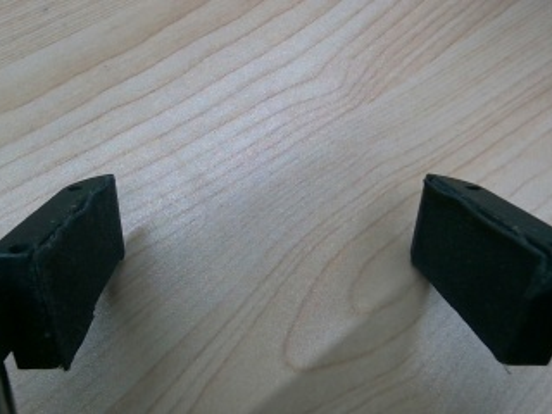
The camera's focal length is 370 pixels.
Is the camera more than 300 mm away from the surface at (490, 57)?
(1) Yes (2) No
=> 2
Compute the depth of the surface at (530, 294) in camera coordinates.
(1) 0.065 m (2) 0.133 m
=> 1
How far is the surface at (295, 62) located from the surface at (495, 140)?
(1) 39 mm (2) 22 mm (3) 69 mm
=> 3
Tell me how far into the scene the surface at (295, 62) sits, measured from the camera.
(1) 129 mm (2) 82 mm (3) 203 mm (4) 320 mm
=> 1
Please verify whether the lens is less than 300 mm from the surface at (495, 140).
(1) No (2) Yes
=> 2
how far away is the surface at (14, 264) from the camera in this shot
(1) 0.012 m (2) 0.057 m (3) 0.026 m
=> 2
